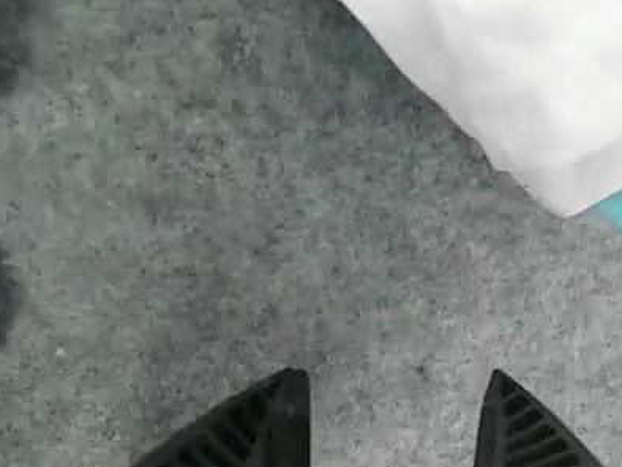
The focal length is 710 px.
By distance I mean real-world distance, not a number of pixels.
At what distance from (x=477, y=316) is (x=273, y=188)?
7.6 cm

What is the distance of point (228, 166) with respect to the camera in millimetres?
211

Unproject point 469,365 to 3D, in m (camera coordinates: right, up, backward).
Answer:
(0.052, -0.043, -0.227)

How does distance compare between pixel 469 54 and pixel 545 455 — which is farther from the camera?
pixel 469 54

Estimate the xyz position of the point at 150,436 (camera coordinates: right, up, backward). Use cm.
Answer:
(-5.2, -6.6, -23.1)

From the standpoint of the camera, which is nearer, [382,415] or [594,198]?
[594,198]

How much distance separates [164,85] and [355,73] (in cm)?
5.3

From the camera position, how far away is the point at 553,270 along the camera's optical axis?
21.9 centimetres

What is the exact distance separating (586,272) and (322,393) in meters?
0.093

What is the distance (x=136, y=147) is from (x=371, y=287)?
81 mm

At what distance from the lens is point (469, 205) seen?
0.214m

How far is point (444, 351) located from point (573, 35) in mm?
128

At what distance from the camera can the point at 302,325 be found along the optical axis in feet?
0.732

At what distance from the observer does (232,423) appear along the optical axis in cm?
11.3

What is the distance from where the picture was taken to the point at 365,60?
204mm

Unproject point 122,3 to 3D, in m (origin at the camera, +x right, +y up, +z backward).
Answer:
(-0.050, 0.061, -0.200)

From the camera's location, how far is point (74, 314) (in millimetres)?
222

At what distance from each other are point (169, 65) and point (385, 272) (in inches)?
3.40

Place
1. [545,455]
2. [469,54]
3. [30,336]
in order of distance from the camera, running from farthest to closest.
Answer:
[30,336]
[469,54]
[545,455]

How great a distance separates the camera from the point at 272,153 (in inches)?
8.26

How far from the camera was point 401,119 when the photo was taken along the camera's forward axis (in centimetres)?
20.7

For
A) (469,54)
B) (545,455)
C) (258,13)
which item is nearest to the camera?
(545,455)

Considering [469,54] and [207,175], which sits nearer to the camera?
[469,54]
